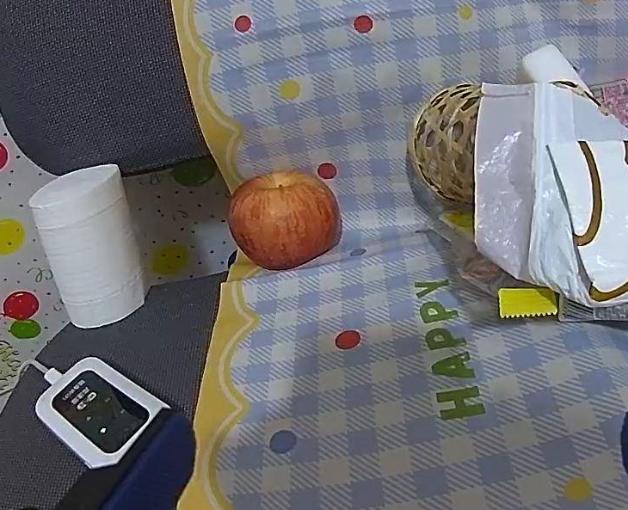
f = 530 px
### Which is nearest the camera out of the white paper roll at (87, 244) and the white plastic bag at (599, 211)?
The white plastic bag.

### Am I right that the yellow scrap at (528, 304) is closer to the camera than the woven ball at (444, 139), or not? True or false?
True.

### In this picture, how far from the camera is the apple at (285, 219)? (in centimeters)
Roughly 37.0 centimeters.

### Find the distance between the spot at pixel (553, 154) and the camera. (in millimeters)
Roughly 212 millimeters.

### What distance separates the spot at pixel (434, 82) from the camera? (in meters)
Roughly 0.356 meters.

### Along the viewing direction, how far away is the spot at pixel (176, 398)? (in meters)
Roughly 0.312 meters.

